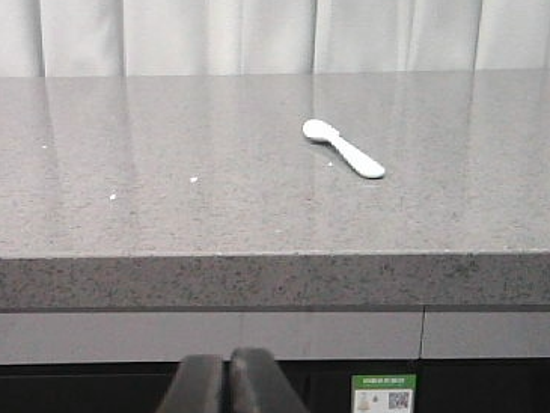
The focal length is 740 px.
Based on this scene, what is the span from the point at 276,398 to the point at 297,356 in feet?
1.430

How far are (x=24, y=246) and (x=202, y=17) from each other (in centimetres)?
64.9

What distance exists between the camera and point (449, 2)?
42.07 inches

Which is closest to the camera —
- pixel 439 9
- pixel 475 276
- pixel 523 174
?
pixel 475 276

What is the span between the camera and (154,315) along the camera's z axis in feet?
1.670

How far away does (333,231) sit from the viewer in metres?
0.523

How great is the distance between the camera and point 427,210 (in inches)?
22.13

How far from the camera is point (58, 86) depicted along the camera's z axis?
0.999m

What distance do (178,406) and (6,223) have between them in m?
0.476

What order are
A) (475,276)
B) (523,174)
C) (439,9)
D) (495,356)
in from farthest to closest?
(439,9), (523,174), (495,356), (475,276)

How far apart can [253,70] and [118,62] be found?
196 mm

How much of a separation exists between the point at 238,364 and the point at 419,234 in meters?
0.420

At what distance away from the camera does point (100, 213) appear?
0.558 meters

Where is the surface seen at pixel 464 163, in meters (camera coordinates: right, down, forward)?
(0.164, -0.037, 0.670)

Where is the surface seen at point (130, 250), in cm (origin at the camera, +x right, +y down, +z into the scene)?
(-9.6, 3.0, 49.0)

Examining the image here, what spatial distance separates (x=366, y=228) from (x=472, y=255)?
0.074m

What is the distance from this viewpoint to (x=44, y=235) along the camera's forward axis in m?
0.515

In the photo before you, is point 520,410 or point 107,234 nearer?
point 107,234

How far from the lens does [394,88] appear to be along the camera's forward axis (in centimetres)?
98.4

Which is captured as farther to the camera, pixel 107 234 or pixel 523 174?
pixel 523 174

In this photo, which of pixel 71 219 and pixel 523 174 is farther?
pixel 523 174

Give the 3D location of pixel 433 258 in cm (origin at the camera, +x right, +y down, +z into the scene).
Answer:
(10.1, 3.4, 49.4)

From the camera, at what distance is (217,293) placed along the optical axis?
498 millimetres
